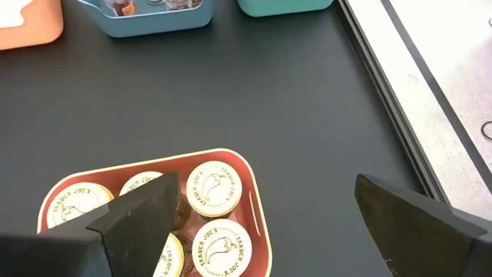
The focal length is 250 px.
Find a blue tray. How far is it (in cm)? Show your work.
Pixel: (152, 19)
Edges: (92, 18), (211, 18)
Apparent size = 211 - 92 = 119 px
Actual size ≈ 17.5 cm
Distance from the camera = focal length × actual size / apparent size = 250 × 17.5 / 119 = 36.8 cm
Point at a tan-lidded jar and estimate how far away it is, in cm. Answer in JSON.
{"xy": [82, 196], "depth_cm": 20.8}
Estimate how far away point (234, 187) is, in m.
0.224
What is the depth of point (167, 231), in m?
0.092
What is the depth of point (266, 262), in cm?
23.4
